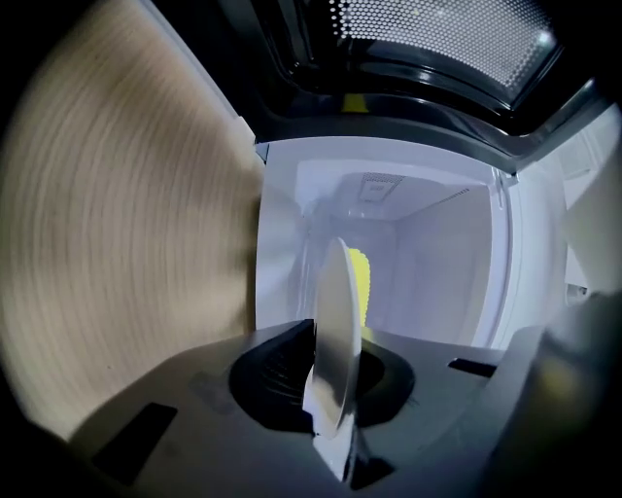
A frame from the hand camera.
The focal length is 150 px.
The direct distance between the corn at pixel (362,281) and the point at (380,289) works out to 0.23 meters.
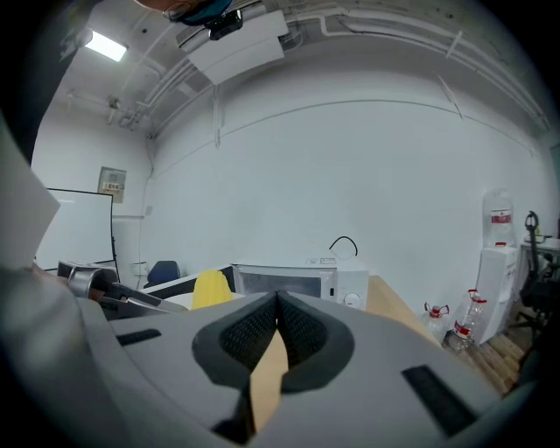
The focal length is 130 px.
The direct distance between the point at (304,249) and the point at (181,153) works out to 1.78 meters.
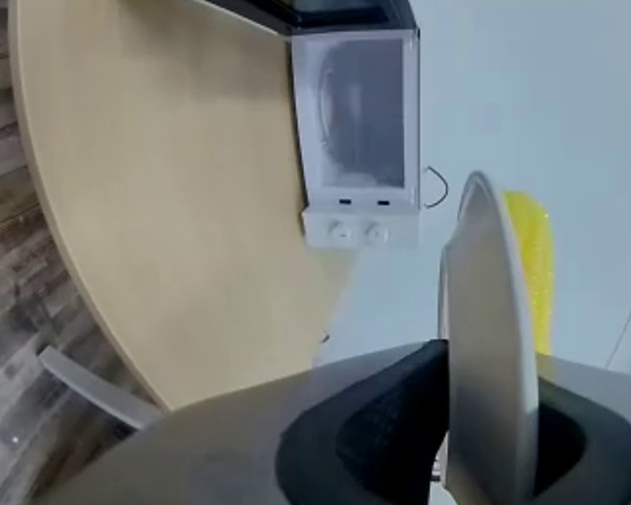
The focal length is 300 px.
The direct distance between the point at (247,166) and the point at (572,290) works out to 1.39 meters.
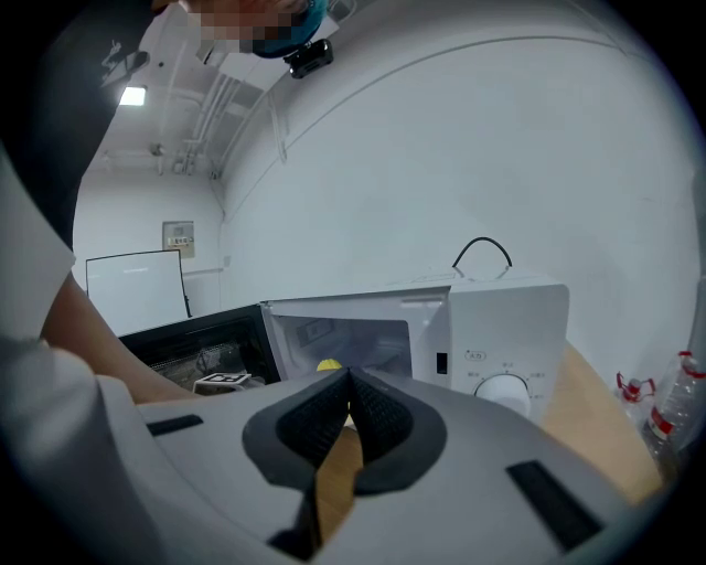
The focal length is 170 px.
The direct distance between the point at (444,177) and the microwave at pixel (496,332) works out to 0.66 meters.
